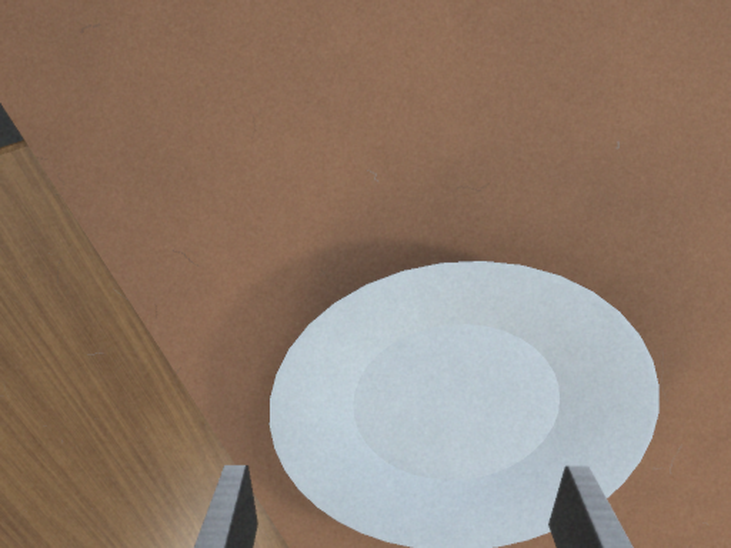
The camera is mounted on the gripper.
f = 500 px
Distance from the end of the fingers to the plate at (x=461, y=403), please. (Unit: cm)
=> It's 12.1 cm.
The distance from the gripper fingertips to the point at (x=27, y=229) is what (cm)?
=> About 19.0 cm straight-line.
Estimate the straight-line distance from the gripper tips to the point at (x=573, y=321). (Unit: cm)
=> approx 11.6 cm
From the fingertips, how far forward (along the gripper axis) is the point at (x=69, y=427) (cm)?
=> Looks like 10.9 cm.
Where's the point at (x=69, y=427) relative to the claw, left or right?
=> From what I can see, left.
